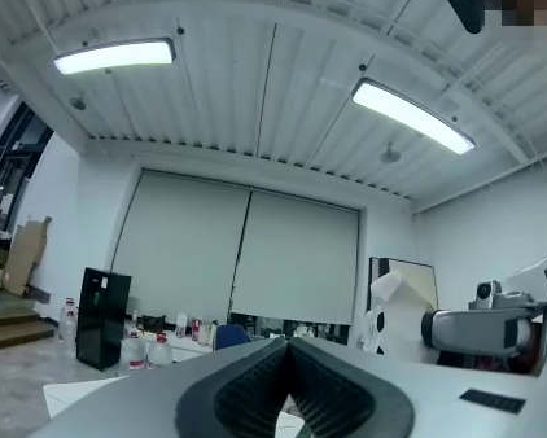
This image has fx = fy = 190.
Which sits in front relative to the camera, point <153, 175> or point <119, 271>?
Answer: Point <119, 271>, it seems.
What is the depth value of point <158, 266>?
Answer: About 2.51 meters.
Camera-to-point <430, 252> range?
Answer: Maybe 2.65 meters.
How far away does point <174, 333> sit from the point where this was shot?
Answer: The camera is 2.23 meters from point <174, 333>.
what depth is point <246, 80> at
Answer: The camera is 1.69 meters from point <246, 80>.
